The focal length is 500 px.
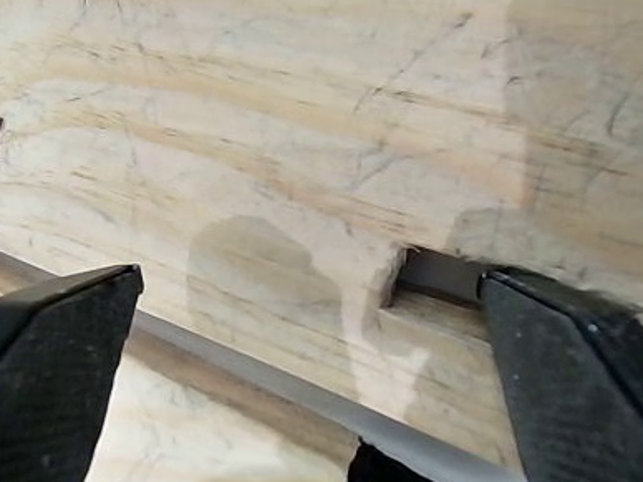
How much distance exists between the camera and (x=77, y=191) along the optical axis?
5.25 inches

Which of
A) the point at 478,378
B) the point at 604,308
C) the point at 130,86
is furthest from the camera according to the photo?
the point at 130,86

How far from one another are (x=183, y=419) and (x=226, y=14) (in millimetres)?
96

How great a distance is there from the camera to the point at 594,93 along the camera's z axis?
9.0cm

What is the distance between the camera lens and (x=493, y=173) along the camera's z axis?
3.76 inches

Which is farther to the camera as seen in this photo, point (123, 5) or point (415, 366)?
point (123, 5)

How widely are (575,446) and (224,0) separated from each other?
11.4 centimetres

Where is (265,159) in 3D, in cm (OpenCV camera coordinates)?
(-1.3, -1.8, 11.4)

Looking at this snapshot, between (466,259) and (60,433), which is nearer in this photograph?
(60,433)

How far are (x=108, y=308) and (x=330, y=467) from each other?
0.056 metres

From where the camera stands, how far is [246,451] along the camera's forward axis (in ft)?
0.366

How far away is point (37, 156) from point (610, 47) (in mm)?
139

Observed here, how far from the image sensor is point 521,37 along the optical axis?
0.095m

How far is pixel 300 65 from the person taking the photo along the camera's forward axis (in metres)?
0.111

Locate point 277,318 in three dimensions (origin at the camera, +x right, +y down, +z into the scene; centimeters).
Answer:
(-1.0, 1.7, 11.1)

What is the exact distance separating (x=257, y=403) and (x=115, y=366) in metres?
0.037

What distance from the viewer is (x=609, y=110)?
0.292 ft

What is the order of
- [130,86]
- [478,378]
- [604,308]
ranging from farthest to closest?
[130,86]
[478,378]
[604,308]

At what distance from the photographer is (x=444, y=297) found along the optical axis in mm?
105

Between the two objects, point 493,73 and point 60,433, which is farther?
point 493,73

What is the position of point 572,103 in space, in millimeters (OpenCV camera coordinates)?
(45, -25, 91)

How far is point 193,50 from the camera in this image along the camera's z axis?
12.2 centimetres

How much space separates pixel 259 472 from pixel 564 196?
85 millimetres
